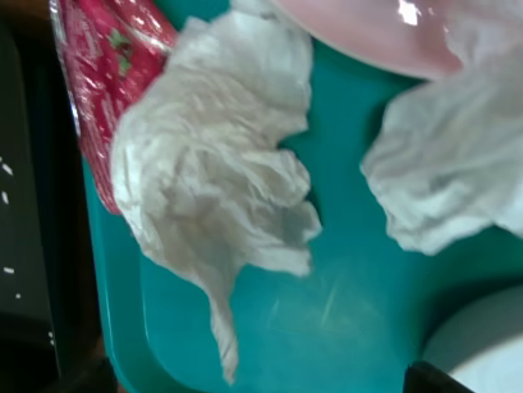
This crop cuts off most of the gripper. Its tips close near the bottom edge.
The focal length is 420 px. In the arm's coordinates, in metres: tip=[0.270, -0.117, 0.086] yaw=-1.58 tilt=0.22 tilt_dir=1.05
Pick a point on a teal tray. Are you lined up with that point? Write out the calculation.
Teal tray: pixel (334, 327)
Spot straight below the gripper: (294, 258)
Error right in the picture ≈ 0.017 m
Error up in the picture ≈ -0.042 m
Picture right, in the arm's axes = (cos(yaw), sin(yaw)) = (cos(-1.58), sin(-1.58)) = (-0.009, -1.000)
Picture up, in the arm's axes = (-sin(yaw), cos(yaw)) = (1.000, -0.009)
Move = error right × picture right + error up × picture up = 0.017 × (-0.009, -1.000) + (-0.042) × (1.000, -0.009) = (-0.042, -0.017) m
New position = tip + move = (0.270, -0.117) + (-0.042, -0.017) = (0.228, -0.134) m
Distance to move = √((-0.042)² + (-0.017)²) = 0.045 m
Lined up (within 0.02 m)? 0.045 ≥ 0.02, so no
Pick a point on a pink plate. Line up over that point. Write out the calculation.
Pink plate: pixel (382, 31)
Spot straight below the gripper: (294, 258)
Error right in the picture ≈ 0.025 m
Error up in the picture ≈ 0.079 m
Picture right, in the arm's axes = (cos(yaw), sin(yaw)) = (cos(-1.58), sin(-1.58)) = (-0.009, -1.000)
Picture up, in the arm's axes = (-sin(yaw), cos(yaw)) = (1.000, -0.009)
Move = error right × picture right + error up × picture up = 0.025 × (-0.009, -1.000) + 0.079 × (1.000, -0.009) = (0.079, -0.026) m
New position = tip + move = (0.270, -0.117) + (0.079, -0.026) = (0.349, -0.143) m
Distance to move = √(0.079² + (-0.026)²) = 0.083 m
Already lined up (within 0.02 m)? 0.083 ≥ 0.02, so no
